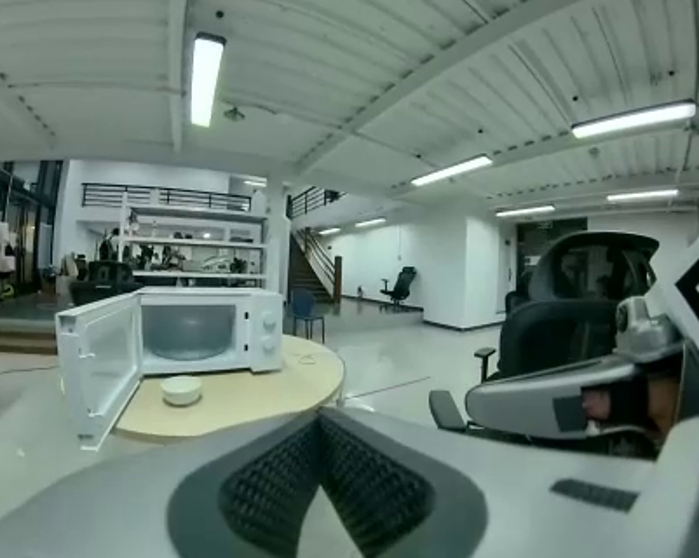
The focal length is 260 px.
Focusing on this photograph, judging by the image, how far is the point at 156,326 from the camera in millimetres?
664

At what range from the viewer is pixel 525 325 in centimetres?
45.2

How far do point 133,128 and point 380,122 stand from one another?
3147mm

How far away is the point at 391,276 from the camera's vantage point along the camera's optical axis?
589.7 centimetres

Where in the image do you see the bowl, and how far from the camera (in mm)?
(182, 393), 518 mm

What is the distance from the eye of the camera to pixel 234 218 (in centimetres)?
341.5

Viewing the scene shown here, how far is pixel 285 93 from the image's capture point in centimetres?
232.5

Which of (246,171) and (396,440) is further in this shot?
(246,171)

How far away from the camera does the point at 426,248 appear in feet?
18.574

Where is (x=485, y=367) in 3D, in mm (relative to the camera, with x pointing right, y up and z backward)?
(907, -575, -1628)

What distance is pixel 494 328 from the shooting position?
17.979 feet

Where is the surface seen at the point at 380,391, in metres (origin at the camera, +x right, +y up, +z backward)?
(0.312, -1.067, -2.404)

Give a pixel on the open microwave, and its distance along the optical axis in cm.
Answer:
(196, 328), 72.8 cm

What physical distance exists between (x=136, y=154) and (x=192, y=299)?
3.772 m

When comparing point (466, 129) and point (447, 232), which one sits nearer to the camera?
point (466, 129)

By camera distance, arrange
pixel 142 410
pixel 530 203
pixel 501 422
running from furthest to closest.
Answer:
pixel 530 203 > pixel 142 410 > pixel 501 422

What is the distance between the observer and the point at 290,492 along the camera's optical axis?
0.260 feet

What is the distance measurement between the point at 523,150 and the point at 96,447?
14.809ft

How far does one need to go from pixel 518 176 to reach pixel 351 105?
10.662 feet
